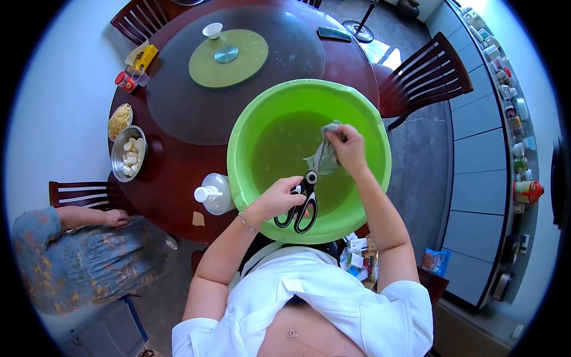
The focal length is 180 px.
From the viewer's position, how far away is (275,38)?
593 millimetres

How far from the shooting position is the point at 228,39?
0.581 metres

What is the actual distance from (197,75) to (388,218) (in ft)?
2.571

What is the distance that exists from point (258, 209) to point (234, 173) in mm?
136

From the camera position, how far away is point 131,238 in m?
0.605

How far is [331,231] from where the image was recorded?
397 mm

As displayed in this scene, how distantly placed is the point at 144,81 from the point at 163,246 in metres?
0.948

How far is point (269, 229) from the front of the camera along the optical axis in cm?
38.8

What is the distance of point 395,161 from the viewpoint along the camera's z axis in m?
1.438

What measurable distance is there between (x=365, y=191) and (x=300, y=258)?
0.195 m

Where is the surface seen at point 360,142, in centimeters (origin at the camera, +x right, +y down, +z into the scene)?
(14.8, -8.0, 34.4)

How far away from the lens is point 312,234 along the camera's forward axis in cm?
39.6

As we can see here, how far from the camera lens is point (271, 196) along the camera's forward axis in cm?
31.6

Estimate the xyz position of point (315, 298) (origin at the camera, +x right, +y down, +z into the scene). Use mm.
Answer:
(35, 145, 193)

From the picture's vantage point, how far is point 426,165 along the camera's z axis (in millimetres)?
1473

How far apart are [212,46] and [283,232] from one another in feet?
2.527

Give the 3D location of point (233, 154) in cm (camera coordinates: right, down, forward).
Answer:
(-12.2, -6.3, 39.9)
